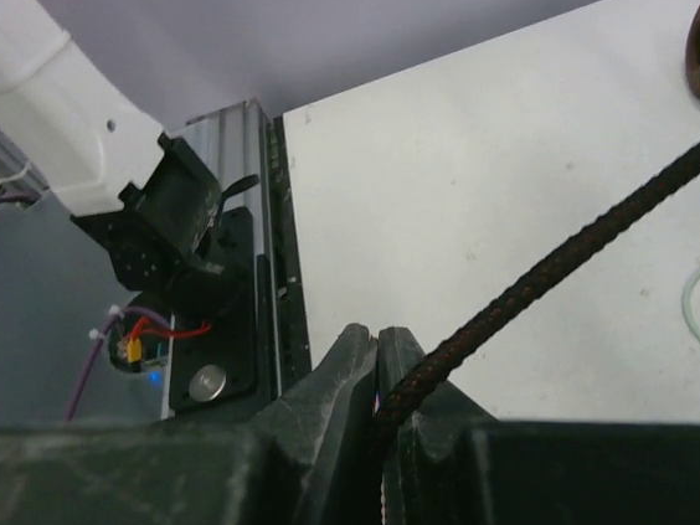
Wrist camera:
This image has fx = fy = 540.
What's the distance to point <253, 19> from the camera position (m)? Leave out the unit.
0.587
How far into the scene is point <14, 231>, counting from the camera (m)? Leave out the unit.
0.648
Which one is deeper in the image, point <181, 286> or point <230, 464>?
point <181, 286>
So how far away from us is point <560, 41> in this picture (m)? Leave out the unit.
0.554
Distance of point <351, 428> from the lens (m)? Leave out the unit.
0.082
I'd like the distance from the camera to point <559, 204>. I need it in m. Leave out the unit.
0.423
